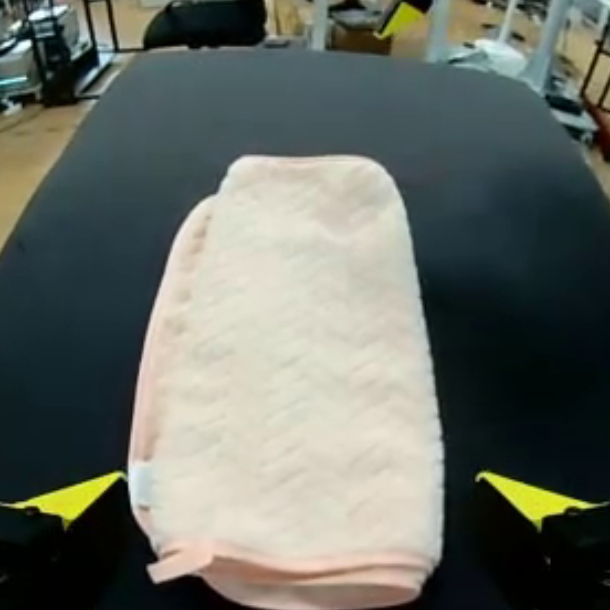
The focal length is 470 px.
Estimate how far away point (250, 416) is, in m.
0.29
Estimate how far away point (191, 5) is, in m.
1.63
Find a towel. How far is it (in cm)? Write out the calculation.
Pixel: (286, 365)
Endpoints: (138, 384), (434, 384)
Span in pixels = 434 - 138 = 296 px
Physical span ≈ 20.8 cm
Depth = focal length × physical span / span in pixels = 470 × 20.8 / 296 = 33.0 cm
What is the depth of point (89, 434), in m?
0.30
